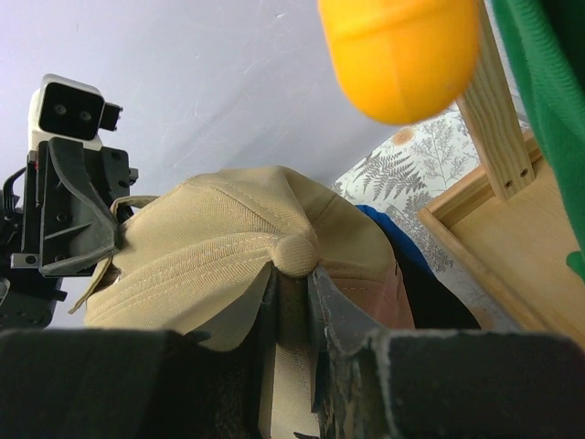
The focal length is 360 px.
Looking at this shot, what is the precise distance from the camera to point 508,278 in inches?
15.68

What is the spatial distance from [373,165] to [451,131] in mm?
140

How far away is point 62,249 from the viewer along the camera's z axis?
245 millimetres

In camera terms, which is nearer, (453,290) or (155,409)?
(155,409)

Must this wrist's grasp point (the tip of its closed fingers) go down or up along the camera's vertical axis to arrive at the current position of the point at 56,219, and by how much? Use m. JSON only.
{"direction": "up", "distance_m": 0.021}

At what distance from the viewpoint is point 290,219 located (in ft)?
0.513

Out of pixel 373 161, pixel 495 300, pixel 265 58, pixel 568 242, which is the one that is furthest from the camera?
pixel 373 161

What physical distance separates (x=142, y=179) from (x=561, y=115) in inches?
25.46

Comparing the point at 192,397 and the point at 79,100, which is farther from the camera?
the point at 79,100

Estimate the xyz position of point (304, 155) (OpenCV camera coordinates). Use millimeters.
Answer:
(18, -133, 703)

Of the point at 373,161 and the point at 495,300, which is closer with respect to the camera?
the point at 495,300

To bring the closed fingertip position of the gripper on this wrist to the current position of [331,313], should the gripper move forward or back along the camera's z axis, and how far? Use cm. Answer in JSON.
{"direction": "back", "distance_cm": 6.0}

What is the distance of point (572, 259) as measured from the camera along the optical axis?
360 millimetres

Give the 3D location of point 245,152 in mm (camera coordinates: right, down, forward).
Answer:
(-94, -133, 668)

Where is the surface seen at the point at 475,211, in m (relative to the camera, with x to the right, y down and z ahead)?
(0.237, -0.016, 0.469)

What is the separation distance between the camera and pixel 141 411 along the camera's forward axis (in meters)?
0.029

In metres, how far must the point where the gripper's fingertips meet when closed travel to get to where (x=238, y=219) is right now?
0.037

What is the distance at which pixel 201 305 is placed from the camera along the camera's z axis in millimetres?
166

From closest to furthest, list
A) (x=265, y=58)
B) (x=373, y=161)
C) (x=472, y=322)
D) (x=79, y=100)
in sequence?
(x=79, y=100) → (x=472, y=322) → (x=265, y=58) → (x=373, y=161)

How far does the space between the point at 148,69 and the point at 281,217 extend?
0.505 m

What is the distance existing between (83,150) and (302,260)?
0.745 feet

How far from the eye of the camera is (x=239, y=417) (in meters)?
0.062

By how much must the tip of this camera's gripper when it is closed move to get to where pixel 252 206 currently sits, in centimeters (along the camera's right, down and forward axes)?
(-1.9, -2.6, 1.5)

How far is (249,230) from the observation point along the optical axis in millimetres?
162

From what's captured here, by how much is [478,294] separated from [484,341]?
43.4cm

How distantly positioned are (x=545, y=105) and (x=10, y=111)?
67.3 cm

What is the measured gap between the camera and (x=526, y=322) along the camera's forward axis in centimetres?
32.4
